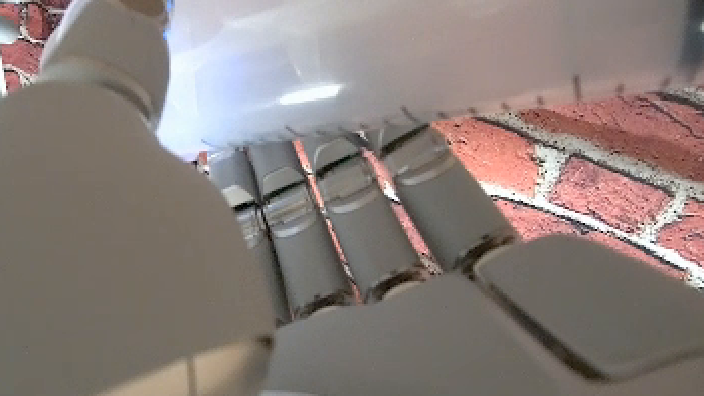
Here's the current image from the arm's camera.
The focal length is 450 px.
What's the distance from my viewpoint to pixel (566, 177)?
Approximately 48.7 cm

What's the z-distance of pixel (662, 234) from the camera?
Approximately 47.7 cm

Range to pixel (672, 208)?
Approximately 46.2 cm

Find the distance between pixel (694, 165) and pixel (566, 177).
Approximately 9.2 cm

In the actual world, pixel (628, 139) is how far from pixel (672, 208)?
Approximately 6.5 cm

